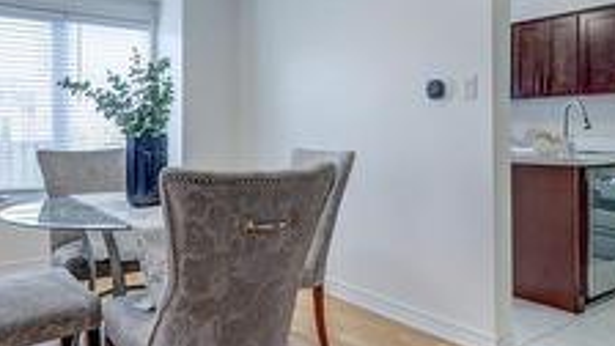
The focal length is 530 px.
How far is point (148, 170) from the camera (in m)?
2.348
